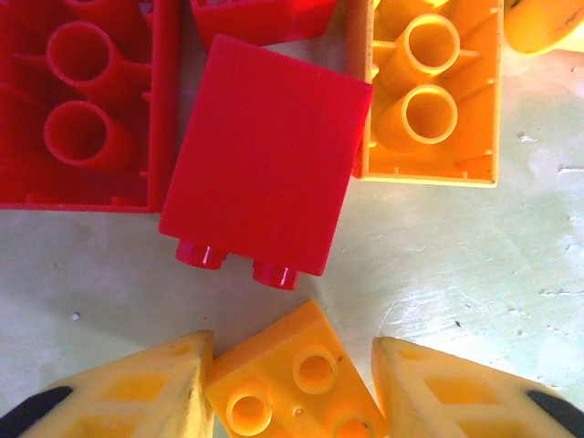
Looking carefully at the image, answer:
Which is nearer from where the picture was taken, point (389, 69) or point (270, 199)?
point (270, 199)

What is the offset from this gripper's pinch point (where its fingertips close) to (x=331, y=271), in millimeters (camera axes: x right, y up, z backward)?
(10, 15, -4)

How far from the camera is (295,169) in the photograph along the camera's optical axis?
0.066 meters

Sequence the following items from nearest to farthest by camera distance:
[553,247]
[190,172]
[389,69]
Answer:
[190,172]
[389,69]
[553,247]

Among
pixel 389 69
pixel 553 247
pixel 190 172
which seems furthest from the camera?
pixel 553 247

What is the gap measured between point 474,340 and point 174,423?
8.5cm

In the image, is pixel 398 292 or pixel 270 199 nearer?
pixel 270 199

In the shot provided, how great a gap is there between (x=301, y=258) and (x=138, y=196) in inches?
1.99

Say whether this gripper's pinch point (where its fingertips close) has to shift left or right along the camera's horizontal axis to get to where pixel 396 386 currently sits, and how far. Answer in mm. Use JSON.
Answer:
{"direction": "right", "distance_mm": 20}

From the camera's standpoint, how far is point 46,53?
71mm

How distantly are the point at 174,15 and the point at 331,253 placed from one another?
71 mm

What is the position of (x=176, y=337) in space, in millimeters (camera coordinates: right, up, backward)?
(-31, -31, -95)

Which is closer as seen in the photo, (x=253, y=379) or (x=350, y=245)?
(x=253, y=379)

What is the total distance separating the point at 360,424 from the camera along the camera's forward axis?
77mm

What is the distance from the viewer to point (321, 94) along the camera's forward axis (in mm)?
67

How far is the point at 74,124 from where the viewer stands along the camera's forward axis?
0.075m

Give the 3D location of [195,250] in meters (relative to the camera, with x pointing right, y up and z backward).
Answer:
(-0.018, -0.006, -0.067)

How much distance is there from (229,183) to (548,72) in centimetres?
10.5

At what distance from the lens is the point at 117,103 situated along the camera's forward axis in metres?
0.084

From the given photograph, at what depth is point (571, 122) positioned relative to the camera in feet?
0.353

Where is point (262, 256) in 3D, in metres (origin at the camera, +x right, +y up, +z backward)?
(-0.005, -0.007, -0.066)

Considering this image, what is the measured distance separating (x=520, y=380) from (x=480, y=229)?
48mm

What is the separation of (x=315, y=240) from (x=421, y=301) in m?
0.052

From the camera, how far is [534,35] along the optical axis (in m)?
0.092

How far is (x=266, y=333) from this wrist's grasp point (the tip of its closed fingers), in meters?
0.009

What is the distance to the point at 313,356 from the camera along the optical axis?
0.256 ft
